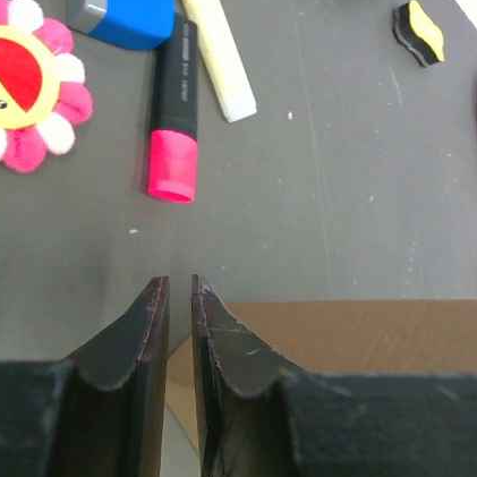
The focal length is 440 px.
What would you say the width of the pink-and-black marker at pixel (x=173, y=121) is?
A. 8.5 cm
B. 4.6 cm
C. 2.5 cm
C.
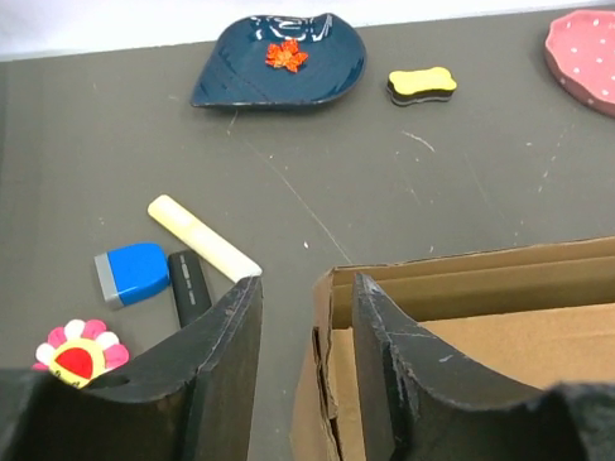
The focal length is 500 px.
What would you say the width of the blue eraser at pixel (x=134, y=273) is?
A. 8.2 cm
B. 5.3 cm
B.
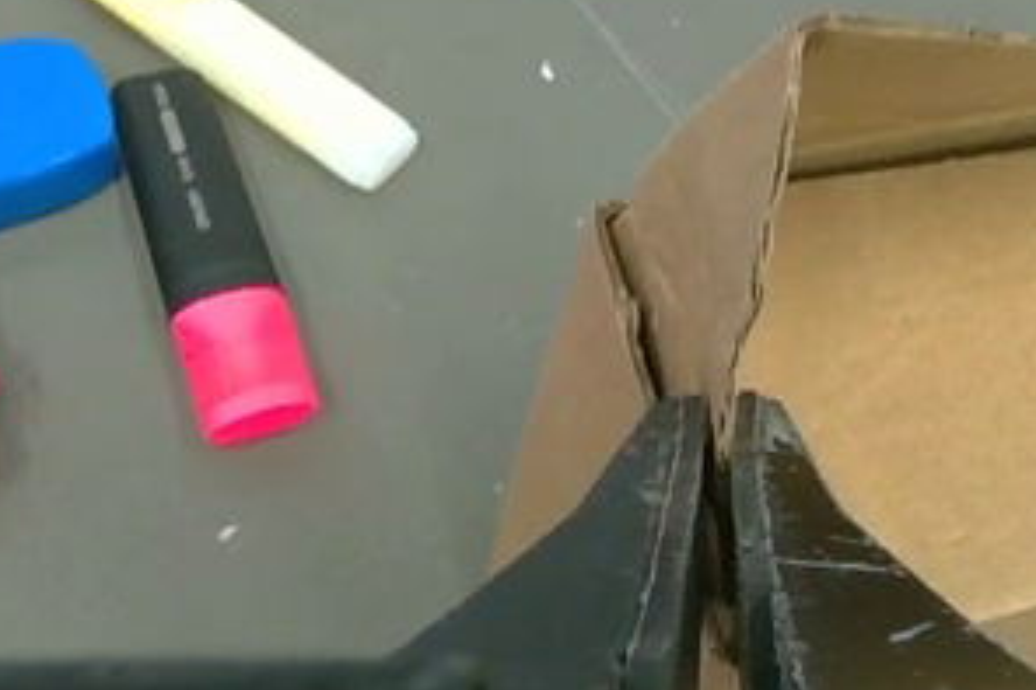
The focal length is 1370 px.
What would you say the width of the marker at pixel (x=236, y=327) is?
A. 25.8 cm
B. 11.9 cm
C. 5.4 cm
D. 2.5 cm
D.
